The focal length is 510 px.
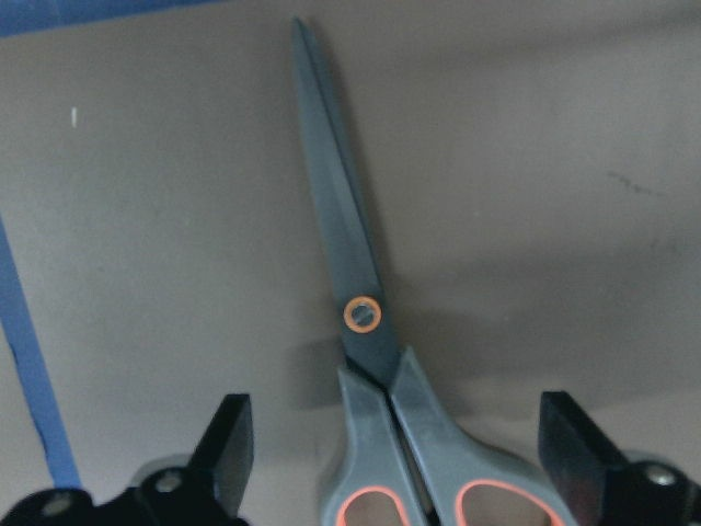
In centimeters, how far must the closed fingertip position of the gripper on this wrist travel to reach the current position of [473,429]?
2.7

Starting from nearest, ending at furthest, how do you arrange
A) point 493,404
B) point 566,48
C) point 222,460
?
1. point 222,460
2. point 566,48
3. point 493,404

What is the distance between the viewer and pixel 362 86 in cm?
14.4

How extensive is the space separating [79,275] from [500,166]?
0.132 meters

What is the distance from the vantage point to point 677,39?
139mm

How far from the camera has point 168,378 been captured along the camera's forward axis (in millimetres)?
163

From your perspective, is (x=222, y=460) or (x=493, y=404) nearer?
(x=222, y=460)

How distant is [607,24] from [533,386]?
10.8 centimetres

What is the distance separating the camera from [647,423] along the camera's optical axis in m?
0.162

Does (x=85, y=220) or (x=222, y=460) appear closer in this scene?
(x=222, y=460)

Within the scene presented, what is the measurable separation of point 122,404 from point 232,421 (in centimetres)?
5.6

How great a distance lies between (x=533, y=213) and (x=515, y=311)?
3.1 centimetres

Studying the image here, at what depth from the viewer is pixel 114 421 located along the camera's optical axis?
167 mm

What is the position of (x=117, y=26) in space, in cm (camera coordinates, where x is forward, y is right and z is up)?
(14.2, -6.7, 6.6)

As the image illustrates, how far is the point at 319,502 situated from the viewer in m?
0.170

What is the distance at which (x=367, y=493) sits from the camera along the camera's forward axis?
169mm

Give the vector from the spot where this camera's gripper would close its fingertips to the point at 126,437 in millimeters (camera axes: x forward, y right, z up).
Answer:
(8, -88, 0)

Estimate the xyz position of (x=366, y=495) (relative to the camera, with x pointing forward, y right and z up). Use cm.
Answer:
(17.0, 0.4, -7.8)

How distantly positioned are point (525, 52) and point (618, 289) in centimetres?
7.5

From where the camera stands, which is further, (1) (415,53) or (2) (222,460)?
(1) (415,53)

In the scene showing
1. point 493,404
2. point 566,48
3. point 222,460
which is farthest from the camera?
point 493,404

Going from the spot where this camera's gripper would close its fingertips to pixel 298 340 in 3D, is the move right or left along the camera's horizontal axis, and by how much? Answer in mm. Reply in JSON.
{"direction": "left", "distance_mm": 30}

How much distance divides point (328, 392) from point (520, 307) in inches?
2.61

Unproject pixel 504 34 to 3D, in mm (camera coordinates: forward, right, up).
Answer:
(140, 41, 63)

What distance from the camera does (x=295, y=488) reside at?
0.171 meters

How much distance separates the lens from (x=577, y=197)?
0.486 ft

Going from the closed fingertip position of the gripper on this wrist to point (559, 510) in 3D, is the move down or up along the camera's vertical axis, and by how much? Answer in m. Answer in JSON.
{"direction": "down", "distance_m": 0.021}
